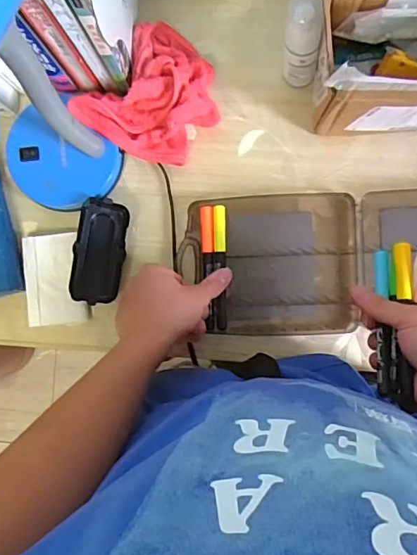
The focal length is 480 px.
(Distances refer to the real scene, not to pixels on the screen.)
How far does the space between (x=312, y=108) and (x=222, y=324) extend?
0.255 m

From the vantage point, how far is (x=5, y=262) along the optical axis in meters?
0.527

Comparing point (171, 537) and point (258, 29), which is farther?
point (258, 29)

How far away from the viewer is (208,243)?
0.523 m

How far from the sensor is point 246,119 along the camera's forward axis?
1.769 ft

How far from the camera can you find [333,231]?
52.9cm

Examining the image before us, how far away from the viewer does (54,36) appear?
16.72 inches

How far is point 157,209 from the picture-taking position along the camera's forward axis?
54.6 cm

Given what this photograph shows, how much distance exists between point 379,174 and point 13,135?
399mm

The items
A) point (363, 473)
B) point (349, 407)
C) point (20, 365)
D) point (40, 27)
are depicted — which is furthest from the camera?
point (20, 365)

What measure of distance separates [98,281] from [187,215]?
121mm

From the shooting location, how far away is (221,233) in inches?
20.52

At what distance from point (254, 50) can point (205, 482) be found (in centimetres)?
46.5

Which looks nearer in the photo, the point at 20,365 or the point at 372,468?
the point at 372,468

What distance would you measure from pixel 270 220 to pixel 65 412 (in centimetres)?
29.7

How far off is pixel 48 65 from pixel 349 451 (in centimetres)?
45.1

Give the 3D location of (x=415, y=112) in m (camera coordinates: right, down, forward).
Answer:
(0.197, -0.157, 0.459)

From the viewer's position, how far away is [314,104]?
0.527 m

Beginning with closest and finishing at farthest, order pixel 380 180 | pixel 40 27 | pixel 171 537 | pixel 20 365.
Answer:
1. pixel 171 537
2. pixel 40 27
3. pixel 380 180
4. pixel 20 365

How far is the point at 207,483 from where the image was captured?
23.6 centimetres

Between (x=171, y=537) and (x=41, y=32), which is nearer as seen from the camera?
(x=171, y=537)

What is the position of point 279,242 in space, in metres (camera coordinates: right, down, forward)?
(0.078, -0.039, 0.536)

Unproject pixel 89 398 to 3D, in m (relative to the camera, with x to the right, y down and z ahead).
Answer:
(-0.090, 0.092, 0.367)
